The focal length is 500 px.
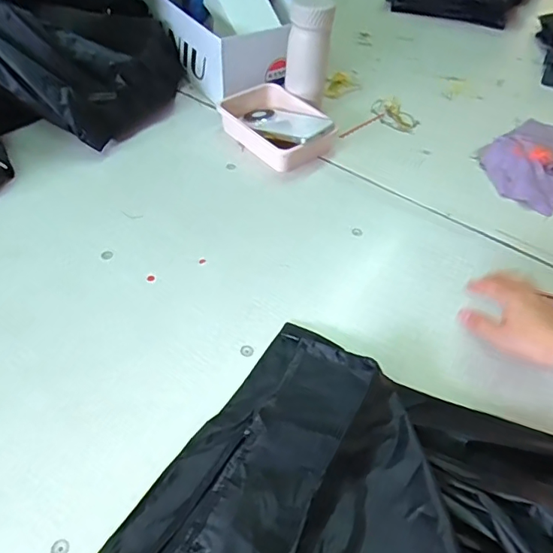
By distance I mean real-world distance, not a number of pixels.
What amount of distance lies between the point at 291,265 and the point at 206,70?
0.406 metres

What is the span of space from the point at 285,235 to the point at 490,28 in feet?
2.941

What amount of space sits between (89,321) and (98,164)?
27.9 cm

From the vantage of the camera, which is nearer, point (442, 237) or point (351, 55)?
point (442, 237)

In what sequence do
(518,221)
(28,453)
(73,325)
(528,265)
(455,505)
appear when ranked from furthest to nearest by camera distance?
1. (518,221)
2. (528,265)
3. (73,325)
4. (28,453)
5. (455,505)

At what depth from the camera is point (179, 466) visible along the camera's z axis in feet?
1.480

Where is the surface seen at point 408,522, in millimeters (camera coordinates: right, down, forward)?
(107, 199, 406)

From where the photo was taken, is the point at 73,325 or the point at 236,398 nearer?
the point at 236,398

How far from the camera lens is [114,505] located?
1.420 ft

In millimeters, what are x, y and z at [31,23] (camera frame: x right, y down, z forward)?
(-341, -353, 701)

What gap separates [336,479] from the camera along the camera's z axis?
429 mm

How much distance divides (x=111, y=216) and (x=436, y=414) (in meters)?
0.466

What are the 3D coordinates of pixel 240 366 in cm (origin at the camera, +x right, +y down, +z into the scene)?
(-3.8, 9.5, 52.9)

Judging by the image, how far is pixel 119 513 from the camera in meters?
0.430

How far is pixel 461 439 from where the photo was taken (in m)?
0.468

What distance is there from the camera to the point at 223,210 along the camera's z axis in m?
0.681

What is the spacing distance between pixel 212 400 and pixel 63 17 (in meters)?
0.607

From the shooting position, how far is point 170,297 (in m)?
0.587

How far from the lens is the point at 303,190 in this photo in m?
0.718

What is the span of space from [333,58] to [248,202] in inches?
22.90

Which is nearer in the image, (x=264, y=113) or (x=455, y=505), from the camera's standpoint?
(x=455, y=505)

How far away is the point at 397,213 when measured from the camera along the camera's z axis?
71.1cm

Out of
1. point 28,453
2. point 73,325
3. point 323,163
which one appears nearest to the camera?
point 28,453
